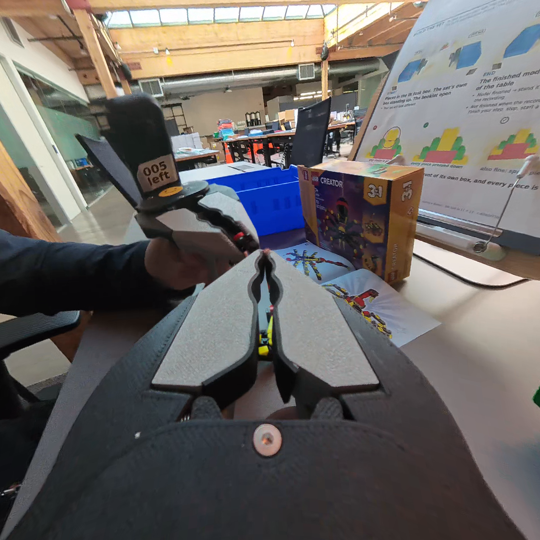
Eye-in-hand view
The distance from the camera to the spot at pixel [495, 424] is 17.3 cm.
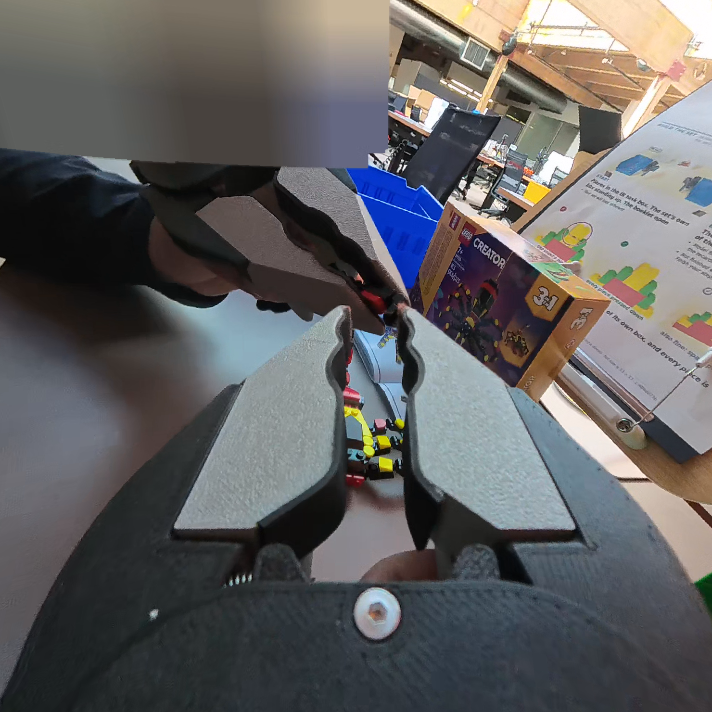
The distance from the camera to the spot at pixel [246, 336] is 33.8 cm.
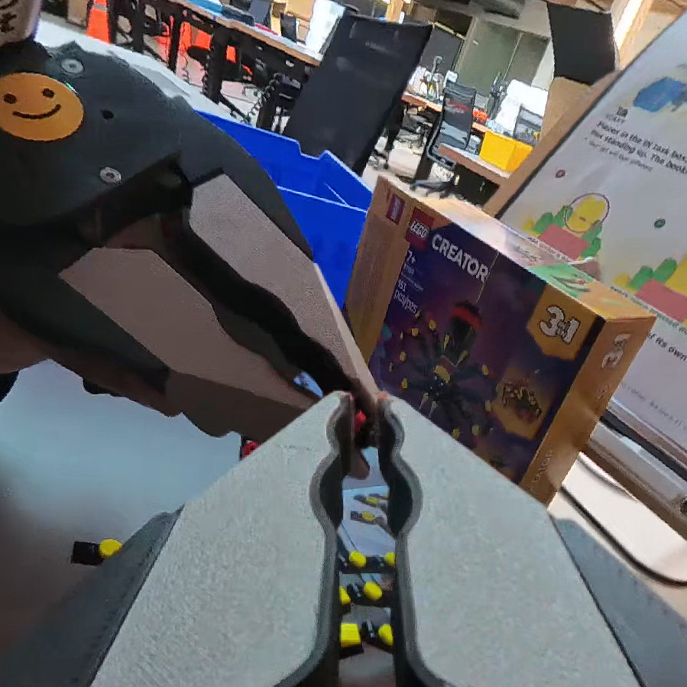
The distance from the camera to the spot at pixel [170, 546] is 8.6 cm.
